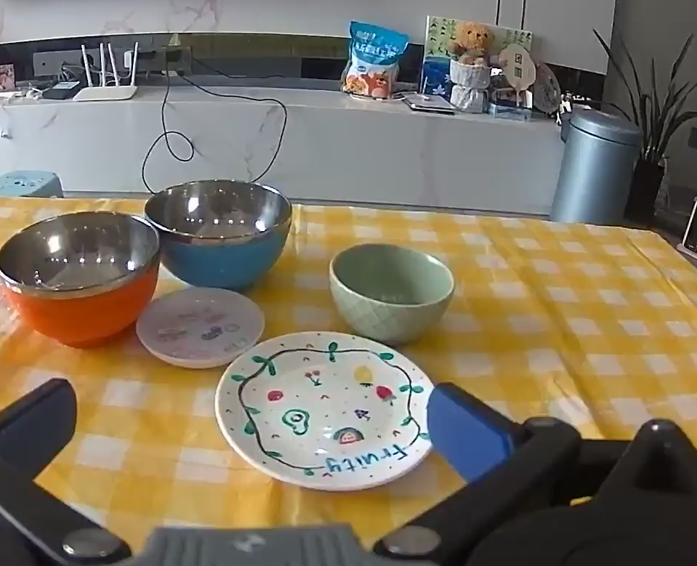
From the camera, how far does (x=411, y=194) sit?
1.692 m

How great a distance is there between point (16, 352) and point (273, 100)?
4.331 ft

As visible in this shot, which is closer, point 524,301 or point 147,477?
point 147,477

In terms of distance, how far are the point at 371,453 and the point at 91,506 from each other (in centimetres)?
16.5

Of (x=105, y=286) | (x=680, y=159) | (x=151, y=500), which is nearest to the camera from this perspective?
(x=151, y=500)

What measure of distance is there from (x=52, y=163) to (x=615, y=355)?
163.6 centimetres

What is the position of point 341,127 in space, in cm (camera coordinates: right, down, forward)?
(-1.2, -45.6, 156.8)

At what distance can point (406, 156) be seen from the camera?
1633 mm

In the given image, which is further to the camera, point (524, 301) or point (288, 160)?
point (288, 160)

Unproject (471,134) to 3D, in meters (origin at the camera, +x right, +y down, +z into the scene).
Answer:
(0.391, -0.452, 1.622)

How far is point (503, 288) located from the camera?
0.518m

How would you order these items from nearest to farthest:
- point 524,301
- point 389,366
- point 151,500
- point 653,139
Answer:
point 151,500, point 389,366, point 524,301, point 653,139

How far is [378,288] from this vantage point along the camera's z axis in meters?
0.451

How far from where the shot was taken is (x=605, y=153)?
1452 millimetres

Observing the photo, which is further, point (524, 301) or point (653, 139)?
point (653, 139)

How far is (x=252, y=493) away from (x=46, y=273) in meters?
0.238

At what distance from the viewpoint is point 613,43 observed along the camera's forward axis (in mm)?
1723

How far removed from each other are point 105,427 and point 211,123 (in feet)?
4.446

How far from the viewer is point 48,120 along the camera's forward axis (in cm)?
144.4

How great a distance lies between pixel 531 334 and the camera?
452 mm

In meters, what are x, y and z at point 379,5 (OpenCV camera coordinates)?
(0.130, -0.895, 1.615)

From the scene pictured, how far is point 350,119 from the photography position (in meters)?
1.559

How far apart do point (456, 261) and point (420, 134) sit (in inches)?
44.88
